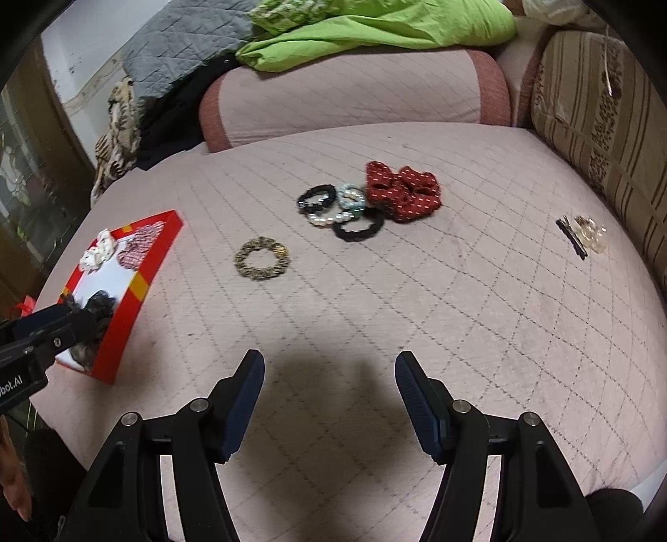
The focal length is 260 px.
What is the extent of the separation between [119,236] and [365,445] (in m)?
0.508

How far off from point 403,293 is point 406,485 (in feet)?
0.487

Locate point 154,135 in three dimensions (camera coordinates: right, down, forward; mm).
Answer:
(-544, -475, 552)

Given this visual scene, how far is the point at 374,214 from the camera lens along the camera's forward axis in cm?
27.1

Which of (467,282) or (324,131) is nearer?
(467,282)

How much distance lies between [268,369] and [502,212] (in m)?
0.297

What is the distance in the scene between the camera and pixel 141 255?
0.278 metres

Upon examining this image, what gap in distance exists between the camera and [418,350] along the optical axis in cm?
17.4

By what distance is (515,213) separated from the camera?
0.236 m

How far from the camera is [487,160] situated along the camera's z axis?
0.308 m

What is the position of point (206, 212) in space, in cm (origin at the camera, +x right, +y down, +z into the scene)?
(-18.8, -11.5, 34.8)

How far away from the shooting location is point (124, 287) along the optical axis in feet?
0.904

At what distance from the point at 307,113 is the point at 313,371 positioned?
1.817 feet

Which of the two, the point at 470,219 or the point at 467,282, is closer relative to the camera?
the point at 467,282

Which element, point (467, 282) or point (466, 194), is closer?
point (467, 282)

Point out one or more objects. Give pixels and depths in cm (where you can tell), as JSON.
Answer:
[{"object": "pink bolster", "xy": [349, 100], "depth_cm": 45.5}, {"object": "striped cushion", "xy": [600, 104]}, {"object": "red dotted scrunchie", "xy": [402, 191], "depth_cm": 23.6}, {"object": "grey quilt", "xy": [179, 50]}, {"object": "black pin", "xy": [574, 239]}, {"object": "green cloth", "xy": [375, 28]}]

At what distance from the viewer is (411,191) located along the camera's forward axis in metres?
0.260

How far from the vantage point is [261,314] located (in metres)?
0.220
